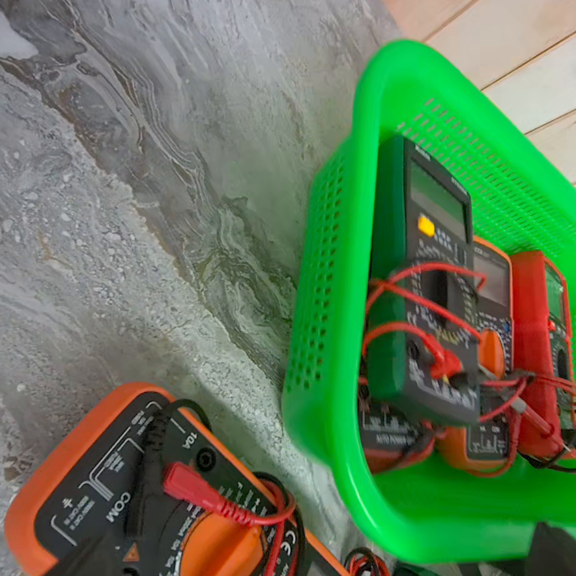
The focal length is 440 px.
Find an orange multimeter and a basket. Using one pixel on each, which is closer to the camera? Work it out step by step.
Orange multimeter: pixel (193, 556), depth ≈ 18.1 cm
Basket: pixel (536, 221), depth ≈ 37.9 cm
Compare the depths: 18.1 < 37.9
Closer to the camera: orange multimeter
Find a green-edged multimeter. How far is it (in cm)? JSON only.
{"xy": [423, 214], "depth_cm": 26.3}
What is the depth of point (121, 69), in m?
0.242
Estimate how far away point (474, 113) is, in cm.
29.0
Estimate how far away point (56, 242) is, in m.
0.208
